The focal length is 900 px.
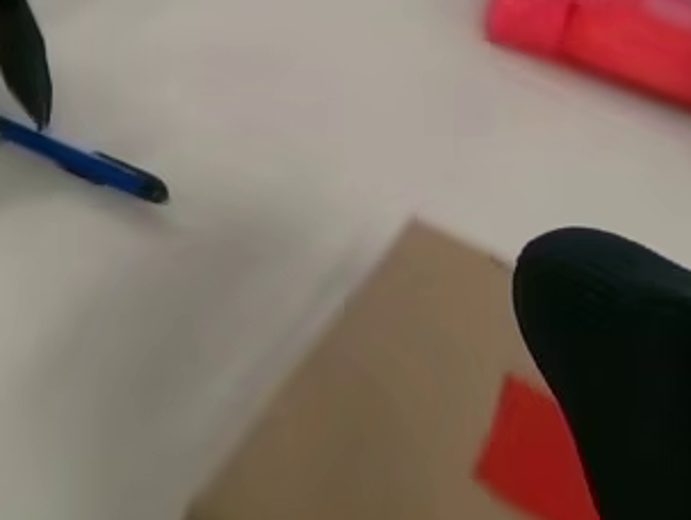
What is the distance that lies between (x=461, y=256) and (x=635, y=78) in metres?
0.388

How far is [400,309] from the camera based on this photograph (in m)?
0.273

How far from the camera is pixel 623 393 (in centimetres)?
8.6

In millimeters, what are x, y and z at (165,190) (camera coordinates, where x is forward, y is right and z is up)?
(374, -76, 30)

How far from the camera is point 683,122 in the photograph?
633 mm

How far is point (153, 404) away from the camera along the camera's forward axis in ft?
0.949

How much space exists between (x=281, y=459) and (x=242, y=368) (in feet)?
0.355

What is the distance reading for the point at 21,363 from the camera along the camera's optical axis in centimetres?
28.5

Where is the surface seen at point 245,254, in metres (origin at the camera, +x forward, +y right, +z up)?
(0.368, -0.042, 0.003)

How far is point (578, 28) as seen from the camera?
24.99 inches

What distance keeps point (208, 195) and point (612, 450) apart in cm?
31.9

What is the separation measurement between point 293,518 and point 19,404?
11.6cm

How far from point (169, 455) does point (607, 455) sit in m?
0.205

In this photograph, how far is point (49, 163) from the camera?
374 millimetres

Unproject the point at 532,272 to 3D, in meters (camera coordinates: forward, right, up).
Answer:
(0.102, 0.019, -0.001)

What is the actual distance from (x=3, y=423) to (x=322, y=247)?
6.48 inches

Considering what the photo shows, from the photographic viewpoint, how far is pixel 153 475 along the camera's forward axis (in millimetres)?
267

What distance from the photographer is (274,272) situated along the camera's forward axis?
1.196ft
